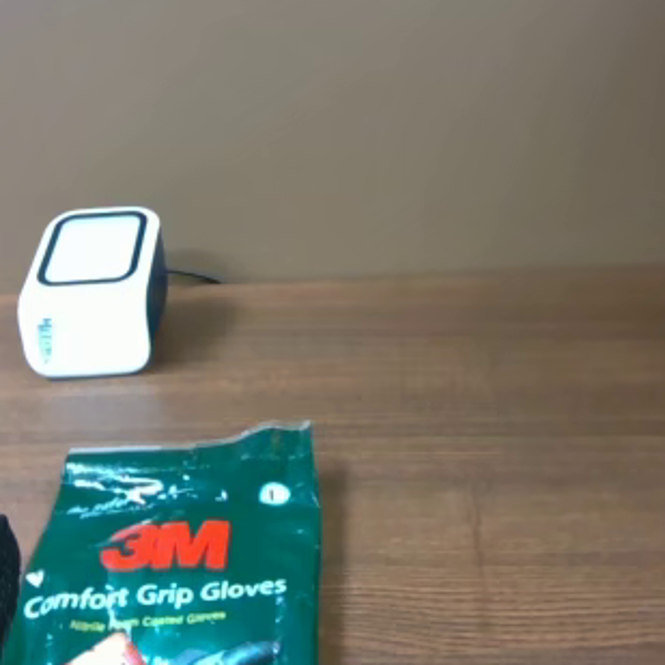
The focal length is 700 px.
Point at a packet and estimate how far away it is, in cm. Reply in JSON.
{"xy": [168, 603], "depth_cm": 29.2}
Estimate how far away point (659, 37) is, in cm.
54.8
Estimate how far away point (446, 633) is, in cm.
29.4
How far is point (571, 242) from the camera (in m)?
0.623
